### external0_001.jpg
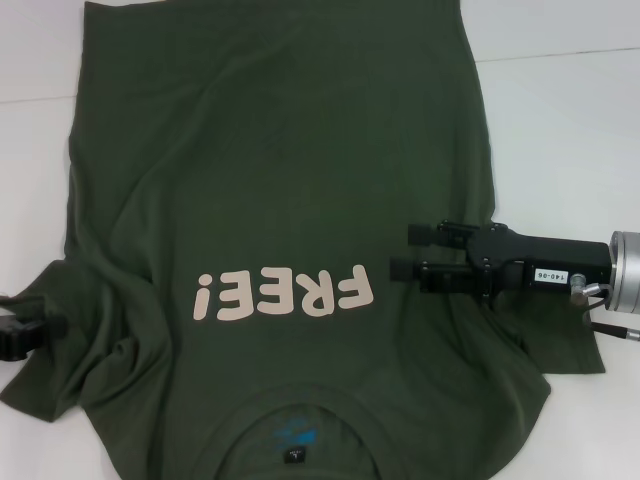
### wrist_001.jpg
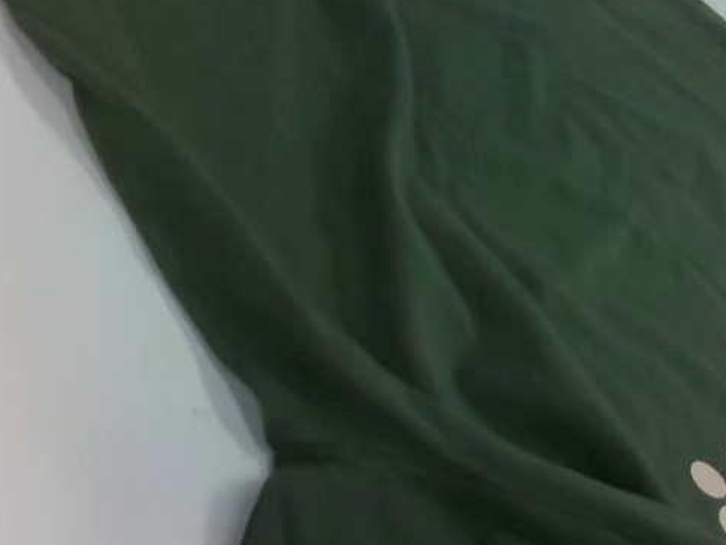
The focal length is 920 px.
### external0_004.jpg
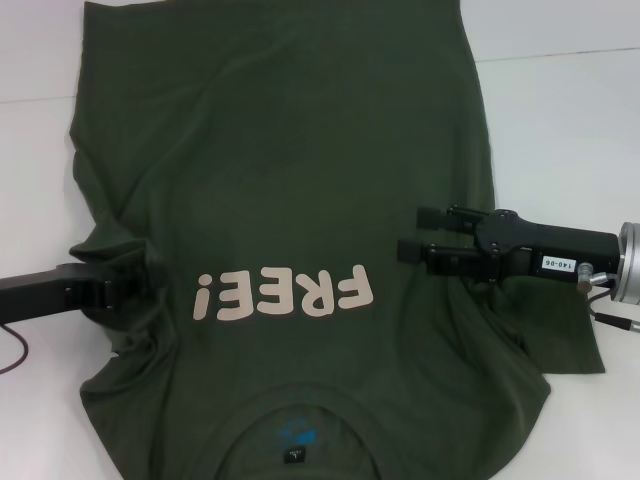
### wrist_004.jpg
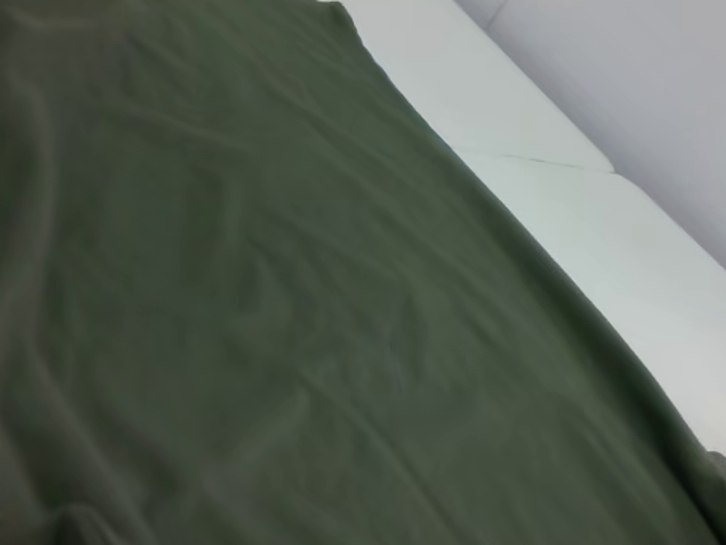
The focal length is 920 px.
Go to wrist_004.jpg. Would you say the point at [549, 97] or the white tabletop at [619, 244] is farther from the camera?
the point at [549, 97]
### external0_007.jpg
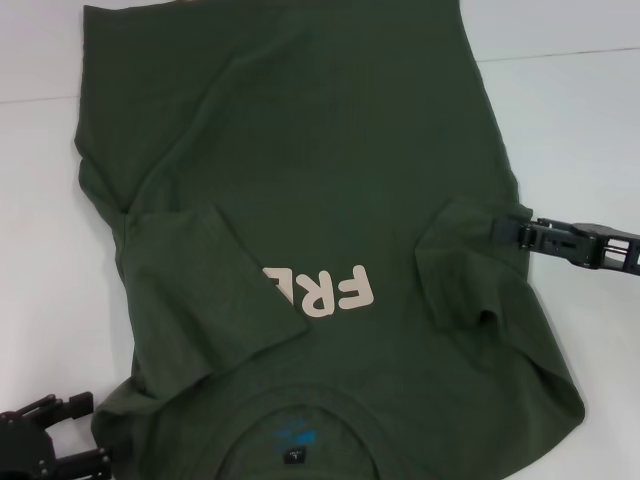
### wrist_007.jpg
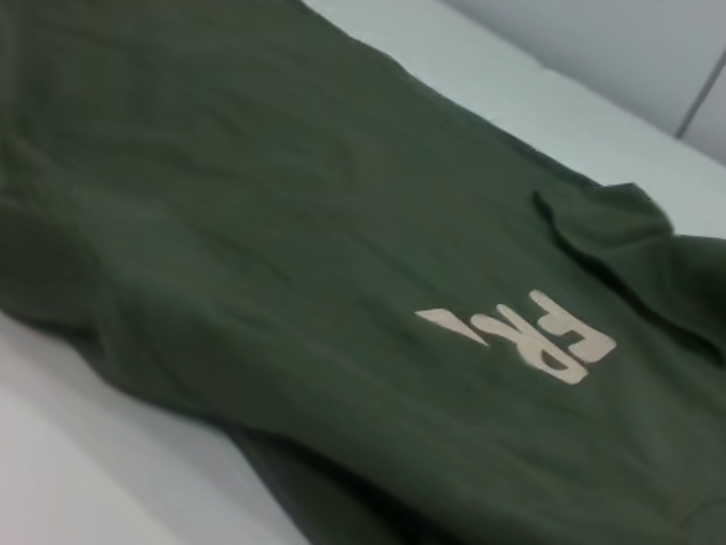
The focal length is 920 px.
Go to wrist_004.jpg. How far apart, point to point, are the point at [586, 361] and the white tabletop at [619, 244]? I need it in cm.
23.4cm
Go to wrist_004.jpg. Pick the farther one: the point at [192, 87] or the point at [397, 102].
the point at [397, 102]
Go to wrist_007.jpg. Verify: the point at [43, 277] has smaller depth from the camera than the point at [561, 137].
yes
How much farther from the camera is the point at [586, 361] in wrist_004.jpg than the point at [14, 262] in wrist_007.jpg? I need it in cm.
23.5cm
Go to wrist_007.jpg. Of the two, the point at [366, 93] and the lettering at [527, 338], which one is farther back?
the point at [366, 93]
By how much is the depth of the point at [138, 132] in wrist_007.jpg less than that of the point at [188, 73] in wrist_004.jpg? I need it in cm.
6.8cm
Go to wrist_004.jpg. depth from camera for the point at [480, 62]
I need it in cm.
88.0cm
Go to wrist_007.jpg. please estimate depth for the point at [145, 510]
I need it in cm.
23.0cm
